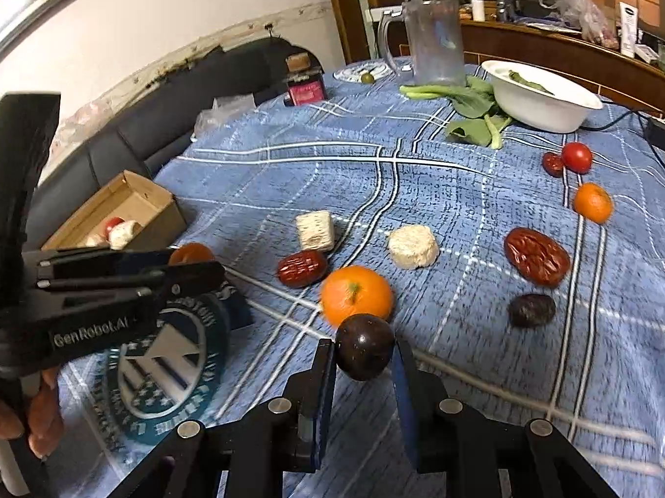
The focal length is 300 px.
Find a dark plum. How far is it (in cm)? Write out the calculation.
Pixel: (364, 346)
Edge pixels: (365, 313), (365, 381)
Apparent span = 381 - 313 = 68 px
Physical span: about 2.7 cm
Depth = focal length * physical span / apparent span = 300 * 2.7 / 68 = 11.9 cm
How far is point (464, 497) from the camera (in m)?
0.043
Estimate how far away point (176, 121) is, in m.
0.874
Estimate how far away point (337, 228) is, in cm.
21.4
